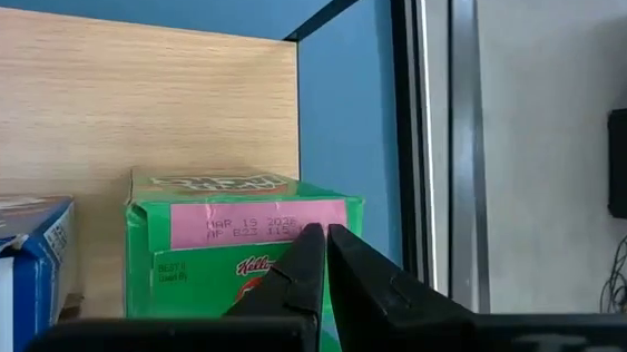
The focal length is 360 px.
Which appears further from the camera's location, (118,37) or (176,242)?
(118,37)

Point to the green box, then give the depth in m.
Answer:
(244, 234), 0.110 m

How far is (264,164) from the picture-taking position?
23.0cm

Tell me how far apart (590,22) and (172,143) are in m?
2.471

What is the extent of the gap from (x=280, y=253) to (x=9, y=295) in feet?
0.226

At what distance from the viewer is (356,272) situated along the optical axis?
2.94 inches

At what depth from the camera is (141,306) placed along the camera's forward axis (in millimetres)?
101

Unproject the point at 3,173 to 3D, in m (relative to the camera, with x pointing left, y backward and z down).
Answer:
(0.151, -0.170, -0.001)

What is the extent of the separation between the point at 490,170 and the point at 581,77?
832 mm

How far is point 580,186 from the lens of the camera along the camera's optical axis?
1.962 metres

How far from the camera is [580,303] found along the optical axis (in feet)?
6.544

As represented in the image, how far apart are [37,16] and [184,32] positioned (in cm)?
7.1

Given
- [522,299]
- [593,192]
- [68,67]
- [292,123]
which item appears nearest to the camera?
[68,67]

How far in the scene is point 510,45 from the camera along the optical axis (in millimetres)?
1696

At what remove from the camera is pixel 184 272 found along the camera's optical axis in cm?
10.3

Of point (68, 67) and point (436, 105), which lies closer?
point (68, 67)

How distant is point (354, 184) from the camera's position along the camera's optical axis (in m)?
0.308

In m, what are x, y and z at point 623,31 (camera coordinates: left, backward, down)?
(-1.727, -2.110, -0.804)
